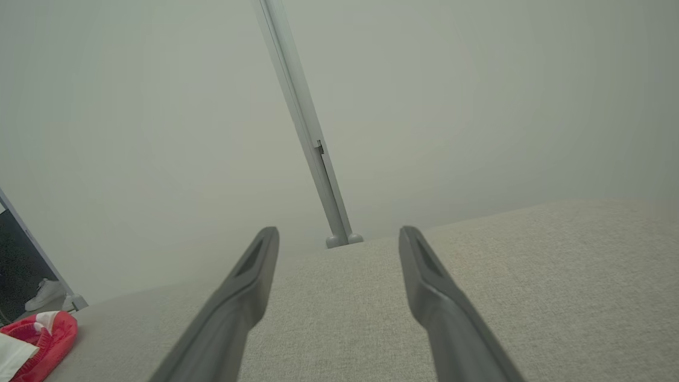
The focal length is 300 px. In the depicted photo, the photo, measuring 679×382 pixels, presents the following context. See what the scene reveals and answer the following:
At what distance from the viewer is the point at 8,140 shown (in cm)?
82.1

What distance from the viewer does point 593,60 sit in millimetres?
597

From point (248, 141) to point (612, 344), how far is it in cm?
73.4

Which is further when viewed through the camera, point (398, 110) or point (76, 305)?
point (76, 305)

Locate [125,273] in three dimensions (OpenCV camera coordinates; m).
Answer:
(-0.703, 0.269, 0.938)

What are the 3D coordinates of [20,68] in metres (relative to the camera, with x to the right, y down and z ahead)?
(-0.843, -0.326, 0.746)

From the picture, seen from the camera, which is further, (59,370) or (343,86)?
(343,86)

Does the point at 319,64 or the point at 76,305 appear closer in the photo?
the point at 319,64

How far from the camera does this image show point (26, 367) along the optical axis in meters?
0.35

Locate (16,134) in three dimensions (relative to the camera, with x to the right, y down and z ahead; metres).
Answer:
(-0.932, -0.166, 0.810)

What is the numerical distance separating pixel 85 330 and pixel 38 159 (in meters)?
0.68

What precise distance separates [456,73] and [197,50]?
583mm

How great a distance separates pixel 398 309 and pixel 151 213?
82.8cm

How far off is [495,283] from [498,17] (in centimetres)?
55.2

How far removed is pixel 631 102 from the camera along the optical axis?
24.03 inches

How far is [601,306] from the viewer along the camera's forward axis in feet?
0.78

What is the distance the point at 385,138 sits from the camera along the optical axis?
702 millimetres

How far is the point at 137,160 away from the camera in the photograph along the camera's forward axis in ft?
2.62

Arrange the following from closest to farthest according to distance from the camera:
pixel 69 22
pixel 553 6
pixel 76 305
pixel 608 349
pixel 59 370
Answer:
1. pixel 608 349
2. pixel 59 370
3. pixel 553 6
4. pixel 69 22
5. pixel 76 305

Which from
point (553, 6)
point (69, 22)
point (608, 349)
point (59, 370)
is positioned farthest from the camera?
point (69, 22)

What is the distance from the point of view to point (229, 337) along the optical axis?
65 mm

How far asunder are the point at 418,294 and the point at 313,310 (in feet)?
0.89

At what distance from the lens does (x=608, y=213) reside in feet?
1.20
